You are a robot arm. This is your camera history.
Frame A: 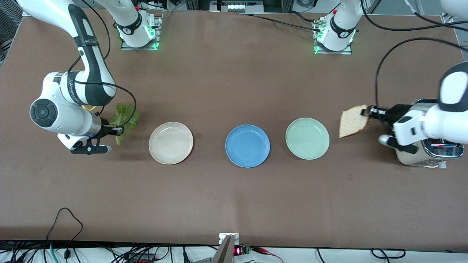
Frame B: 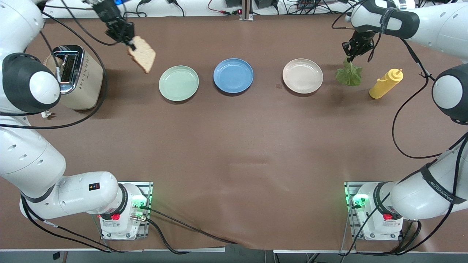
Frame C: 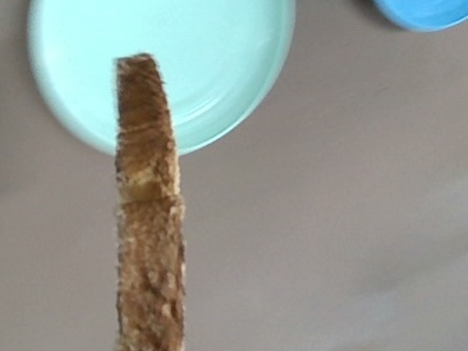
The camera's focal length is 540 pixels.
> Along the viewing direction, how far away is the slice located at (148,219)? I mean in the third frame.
122 mm
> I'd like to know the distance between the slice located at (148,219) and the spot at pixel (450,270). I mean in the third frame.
731 mm
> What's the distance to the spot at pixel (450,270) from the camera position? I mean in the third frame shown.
769 mm
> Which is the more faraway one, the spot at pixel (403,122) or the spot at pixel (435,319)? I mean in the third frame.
the spot at pixel (435,319)
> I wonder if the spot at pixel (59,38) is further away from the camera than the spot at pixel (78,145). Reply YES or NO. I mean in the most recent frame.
NO
